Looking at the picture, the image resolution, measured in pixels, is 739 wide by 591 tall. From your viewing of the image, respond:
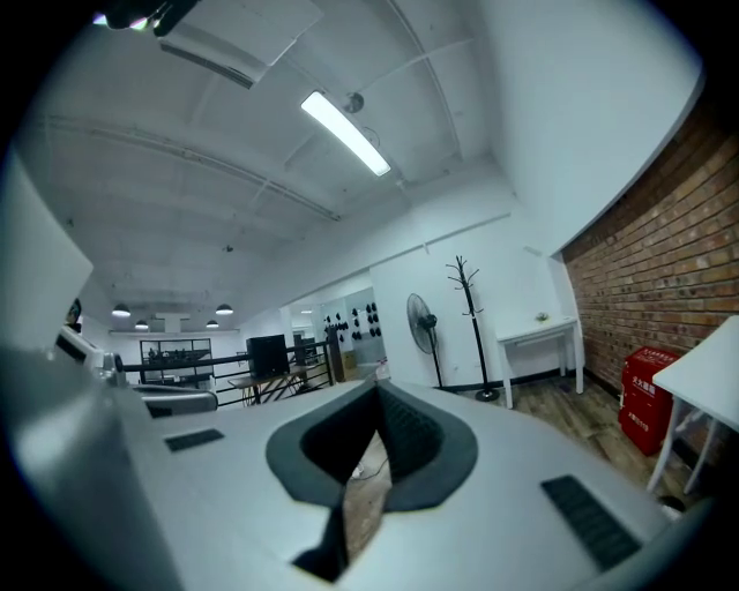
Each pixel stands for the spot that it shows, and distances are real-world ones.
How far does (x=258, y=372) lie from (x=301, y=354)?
7.999 ft

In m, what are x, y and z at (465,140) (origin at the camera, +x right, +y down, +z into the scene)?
(1.180, -1.984, 1.681)

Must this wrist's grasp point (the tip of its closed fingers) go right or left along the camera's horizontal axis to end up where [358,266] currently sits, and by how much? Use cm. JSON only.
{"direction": "left", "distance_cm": 28.5}

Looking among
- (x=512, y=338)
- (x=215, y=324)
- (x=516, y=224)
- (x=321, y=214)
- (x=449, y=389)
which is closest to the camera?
(x=512, y=338)

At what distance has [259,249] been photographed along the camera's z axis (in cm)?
392.7

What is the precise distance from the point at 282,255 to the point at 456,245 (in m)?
4.320

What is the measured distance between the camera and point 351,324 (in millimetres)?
5470

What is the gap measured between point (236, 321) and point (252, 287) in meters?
1.351

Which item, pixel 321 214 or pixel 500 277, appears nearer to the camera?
pixel 500 277

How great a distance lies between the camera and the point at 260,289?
17.085 feet

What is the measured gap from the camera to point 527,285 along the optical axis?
5.449ft

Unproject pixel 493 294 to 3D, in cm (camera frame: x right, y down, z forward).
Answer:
(143.6, 2.9, 188.0)

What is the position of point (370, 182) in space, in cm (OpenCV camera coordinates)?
(-8.5, -183.7, 263.9)

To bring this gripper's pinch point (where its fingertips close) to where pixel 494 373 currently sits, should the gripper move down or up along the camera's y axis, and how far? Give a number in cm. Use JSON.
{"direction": "down", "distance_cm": 94.6}

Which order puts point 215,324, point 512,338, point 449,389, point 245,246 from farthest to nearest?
point 215,324, point 245,246, point 449,389, point 512,338

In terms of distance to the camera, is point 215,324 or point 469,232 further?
point 215,324

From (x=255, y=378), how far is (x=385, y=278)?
7.284 feet

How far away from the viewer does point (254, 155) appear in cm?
162.4

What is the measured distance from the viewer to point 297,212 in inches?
121.81

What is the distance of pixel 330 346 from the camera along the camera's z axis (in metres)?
3.346

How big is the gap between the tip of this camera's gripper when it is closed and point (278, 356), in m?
2.161

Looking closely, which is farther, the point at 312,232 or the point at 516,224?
the point at 312,232

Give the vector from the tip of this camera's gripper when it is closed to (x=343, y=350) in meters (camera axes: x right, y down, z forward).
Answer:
(-1.044, 1.872, 5.472)

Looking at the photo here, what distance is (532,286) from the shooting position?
162.2 cm

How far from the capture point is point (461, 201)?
2129mm

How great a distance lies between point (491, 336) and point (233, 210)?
4.472 m

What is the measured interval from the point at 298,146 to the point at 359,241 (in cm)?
177.6
